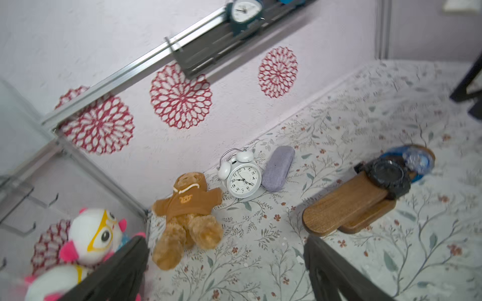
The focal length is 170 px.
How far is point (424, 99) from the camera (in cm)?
47.0
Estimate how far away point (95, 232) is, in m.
0.380
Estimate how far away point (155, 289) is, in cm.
42.0
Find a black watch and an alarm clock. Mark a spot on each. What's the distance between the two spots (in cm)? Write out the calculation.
Black watch: pixel (387, 173), depth ≈ 28.6 cm
Alarm clock: pixel (238, 171), depth ≈ 45.2 cm
Offset across the image ≈ 24.5 cm
Depth offset = 45.2 − 28.6 = 16.6 cm
Straight-line distance = √(offset across the image² + depth offset²) = √(24.5² + 16.6²) = 29.6 cm
